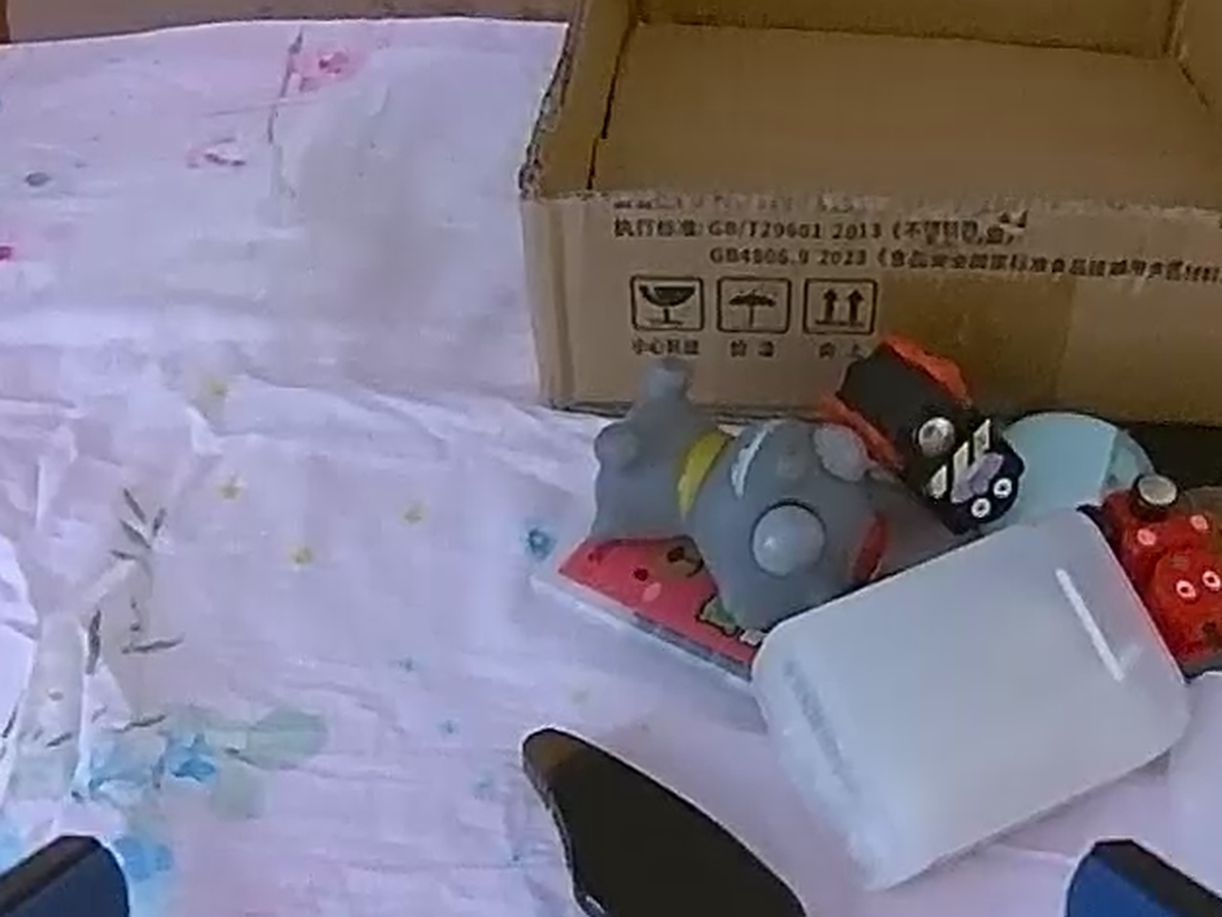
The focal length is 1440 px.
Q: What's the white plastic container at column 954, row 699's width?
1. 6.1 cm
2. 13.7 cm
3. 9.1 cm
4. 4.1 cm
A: 1
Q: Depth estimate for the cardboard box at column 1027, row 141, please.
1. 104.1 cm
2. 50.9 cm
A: 2
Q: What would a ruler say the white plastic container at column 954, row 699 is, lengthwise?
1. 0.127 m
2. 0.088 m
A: 2
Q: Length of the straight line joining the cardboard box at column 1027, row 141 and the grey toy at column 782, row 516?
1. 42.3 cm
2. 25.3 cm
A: 2
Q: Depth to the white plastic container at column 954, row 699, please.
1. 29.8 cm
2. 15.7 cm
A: 1
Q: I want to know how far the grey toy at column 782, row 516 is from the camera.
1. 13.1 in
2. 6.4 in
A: 1
